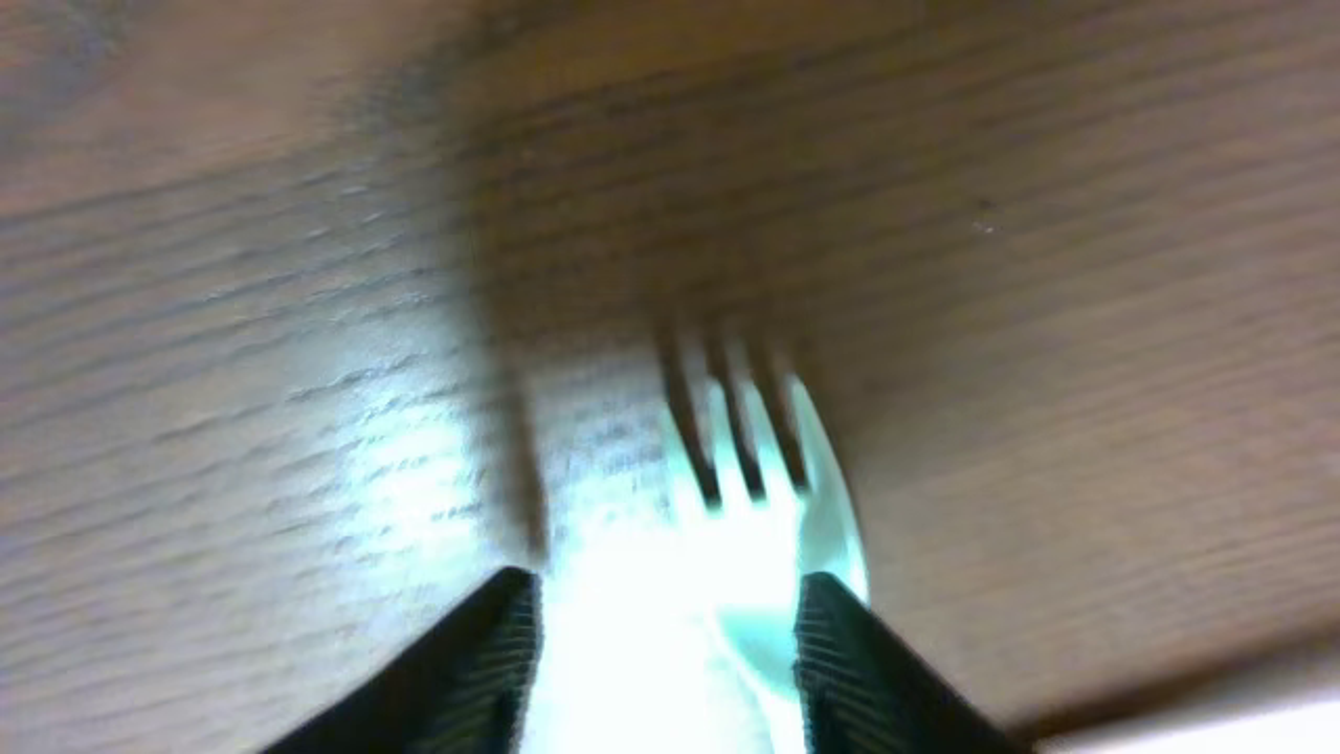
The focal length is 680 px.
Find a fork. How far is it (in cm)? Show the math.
Position in the image: (784, 535)
Endpoints: (698, 586), (857, 533)
Size in pixels = sqrt((857 - 698)**2 + (586 - 533)**2) = 168 px
Actual size ~ 2.6 cm
Distance from the camera = focal length * actual size / size in pixels = 680 * 2.6 / 168 = 10.5 cm
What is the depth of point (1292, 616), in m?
0.115
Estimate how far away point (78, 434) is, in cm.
9.2
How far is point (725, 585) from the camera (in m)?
0.106
